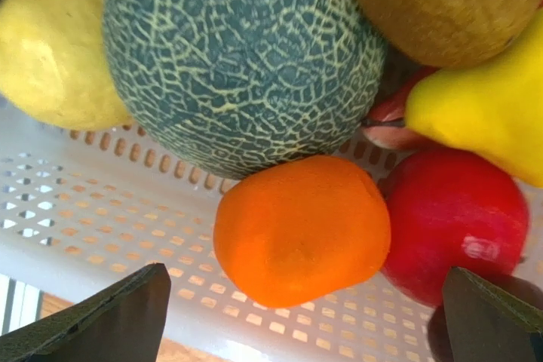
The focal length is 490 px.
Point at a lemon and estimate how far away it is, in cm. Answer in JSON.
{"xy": [47, 48], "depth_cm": 19.3}
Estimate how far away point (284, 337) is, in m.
0.198
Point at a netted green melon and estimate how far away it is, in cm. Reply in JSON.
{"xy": [241, 48], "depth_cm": 14.8}
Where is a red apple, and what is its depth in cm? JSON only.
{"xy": [452, 222], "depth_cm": 20.2}
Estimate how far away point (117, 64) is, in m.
0.163
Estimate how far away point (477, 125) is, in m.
0.176
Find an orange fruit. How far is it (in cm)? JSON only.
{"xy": [302, 231], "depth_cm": 17.4}
